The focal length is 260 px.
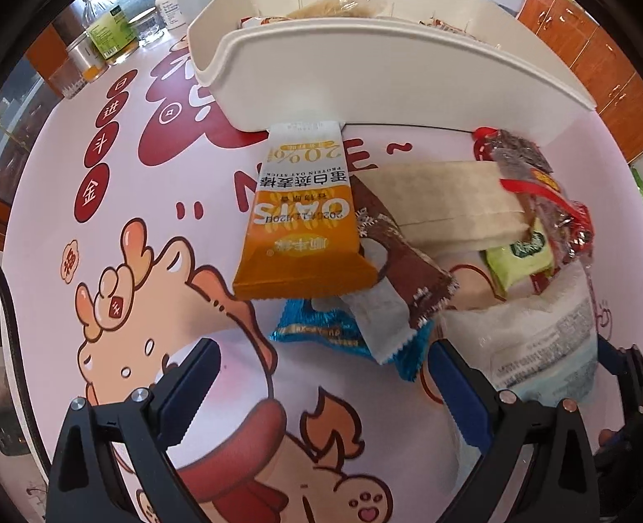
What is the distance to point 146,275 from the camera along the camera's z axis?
13.7 centimetres

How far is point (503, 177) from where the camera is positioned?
12.3 centimetres

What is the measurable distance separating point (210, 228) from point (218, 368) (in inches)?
3.21

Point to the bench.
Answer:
[59, 265]

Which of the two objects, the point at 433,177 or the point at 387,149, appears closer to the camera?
the point at 433,177

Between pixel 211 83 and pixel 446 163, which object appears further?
pixel 446 163

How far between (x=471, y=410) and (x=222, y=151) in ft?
0.65

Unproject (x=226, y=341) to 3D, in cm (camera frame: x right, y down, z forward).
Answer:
(-5.1, 4.3, 12.7)

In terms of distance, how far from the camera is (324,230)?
9.1 centimetres

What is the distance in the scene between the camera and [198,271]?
137 millimetres

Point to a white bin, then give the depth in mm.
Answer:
(364, 83), 118 mm

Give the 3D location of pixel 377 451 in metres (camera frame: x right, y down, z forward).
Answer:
(0.031, 0.105, 0.111)

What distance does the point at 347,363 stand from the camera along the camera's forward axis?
124 mm

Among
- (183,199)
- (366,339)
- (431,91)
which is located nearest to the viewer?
(366,339)

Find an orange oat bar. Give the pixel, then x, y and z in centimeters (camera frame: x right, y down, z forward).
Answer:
[302, 220], at (-0.7, -1.5, 9.5)

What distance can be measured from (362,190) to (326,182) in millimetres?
24

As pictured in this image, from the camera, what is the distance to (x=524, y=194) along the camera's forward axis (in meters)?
0.12

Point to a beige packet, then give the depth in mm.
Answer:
[443,204], 122 mm

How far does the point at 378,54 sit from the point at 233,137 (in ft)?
0.37

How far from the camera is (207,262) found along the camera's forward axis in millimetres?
138

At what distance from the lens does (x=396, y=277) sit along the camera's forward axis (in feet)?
0.32

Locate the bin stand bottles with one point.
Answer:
(111,32)
